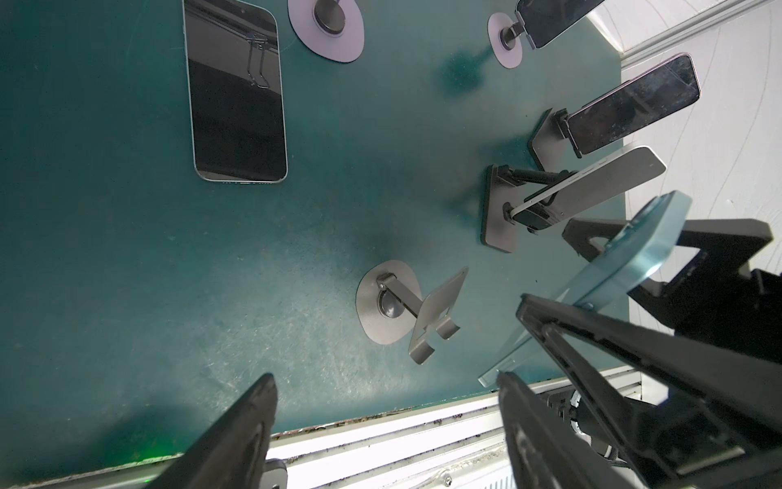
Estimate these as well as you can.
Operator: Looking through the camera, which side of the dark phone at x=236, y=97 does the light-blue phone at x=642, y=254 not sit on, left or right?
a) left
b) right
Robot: a
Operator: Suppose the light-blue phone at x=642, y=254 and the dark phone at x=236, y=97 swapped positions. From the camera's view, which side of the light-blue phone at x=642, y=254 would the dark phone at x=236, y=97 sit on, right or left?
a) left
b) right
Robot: b
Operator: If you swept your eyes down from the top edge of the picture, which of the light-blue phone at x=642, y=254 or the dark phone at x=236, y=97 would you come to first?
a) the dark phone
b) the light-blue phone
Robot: a
